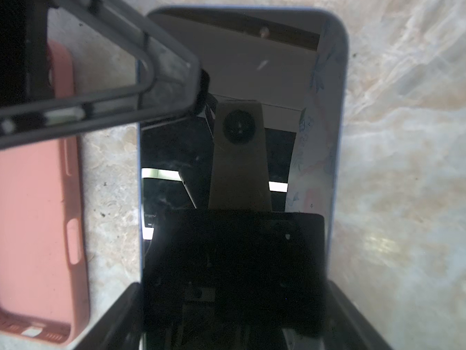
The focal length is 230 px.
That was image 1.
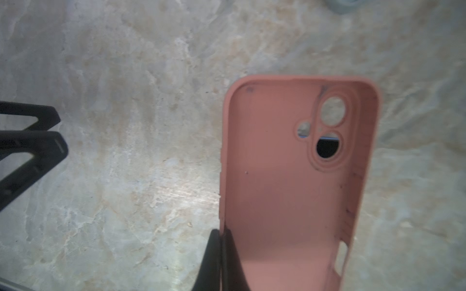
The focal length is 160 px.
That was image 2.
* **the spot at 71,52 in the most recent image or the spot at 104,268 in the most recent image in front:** The spot at 71,52 in the most recent image.
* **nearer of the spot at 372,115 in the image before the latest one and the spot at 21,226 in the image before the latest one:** The spot at 372,115 in the image before the latest one.
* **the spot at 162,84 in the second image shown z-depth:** 15.9 cm.
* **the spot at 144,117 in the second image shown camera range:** 16.7 cm.
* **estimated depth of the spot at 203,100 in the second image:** 15.4 cm.
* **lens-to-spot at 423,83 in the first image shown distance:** 8.5 cm.
